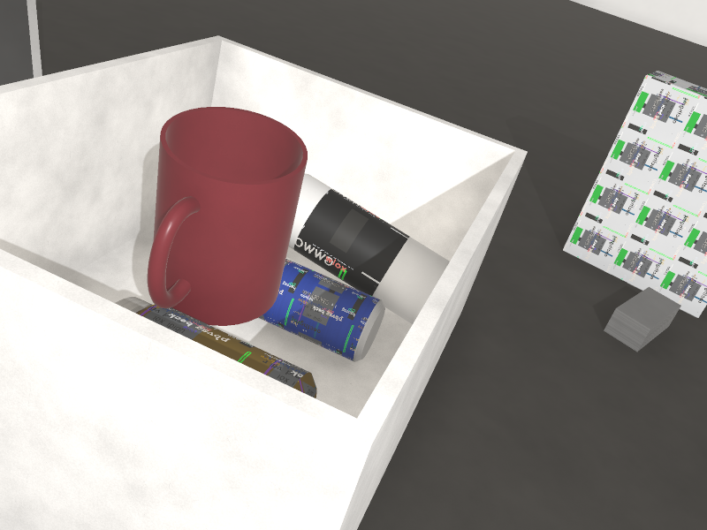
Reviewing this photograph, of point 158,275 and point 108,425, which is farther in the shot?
point 158,275

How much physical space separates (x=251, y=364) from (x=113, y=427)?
0.110 metres

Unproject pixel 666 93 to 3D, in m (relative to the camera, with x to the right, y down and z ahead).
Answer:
(0.332, -0.182, 0.741)

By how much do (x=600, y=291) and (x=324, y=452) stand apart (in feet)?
1.993

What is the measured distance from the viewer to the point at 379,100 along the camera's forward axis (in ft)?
1.982

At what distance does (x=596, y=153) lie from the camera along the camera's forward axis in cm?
126.0

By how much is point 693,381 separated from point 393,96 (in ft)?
2.423

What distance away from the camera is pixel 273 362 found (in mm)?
402

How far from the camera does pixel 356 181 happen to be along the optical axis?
64.3 centimetres

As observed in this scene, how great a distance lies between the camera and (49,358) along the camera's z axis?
0.950 feet

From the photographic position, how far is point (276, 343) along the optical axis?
55.3 cm

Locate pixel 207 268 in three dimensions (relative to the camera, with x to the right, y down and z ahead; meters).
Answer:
(-0.089, 0.002, 0.423)

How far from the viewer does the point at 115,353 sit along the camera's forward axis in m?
0.275

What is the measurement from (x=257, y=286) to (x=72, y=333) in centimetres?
17.5

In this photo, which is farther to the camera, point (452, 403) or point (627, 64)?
point (627, 64)

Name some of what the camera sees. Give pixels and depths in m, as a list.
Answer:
- bottle [364,250]: 0.546 m
- box [653,196]: 0.780 m
- block [642,318]: 0.695 m
- mug [223,214]: 0.398 m

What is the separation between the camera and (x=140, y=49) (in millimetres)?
1091
